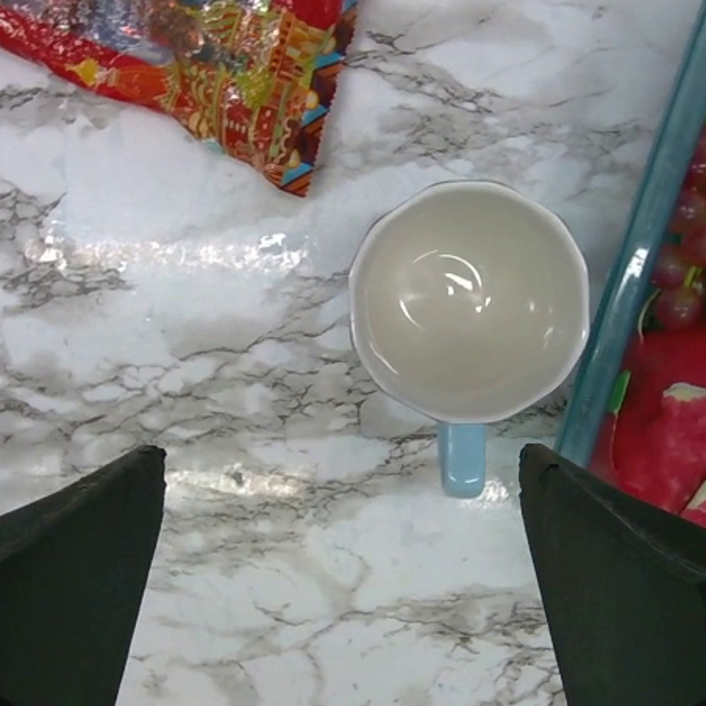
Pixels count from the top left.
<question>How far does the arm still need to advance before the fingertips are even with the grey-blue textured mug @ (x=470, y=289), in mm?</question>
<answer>92 mm along the approach axis.</answer>
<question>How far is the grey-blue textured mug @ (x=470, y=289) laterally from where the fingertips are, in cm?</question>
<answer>Around 4.6 cm right.</answer>
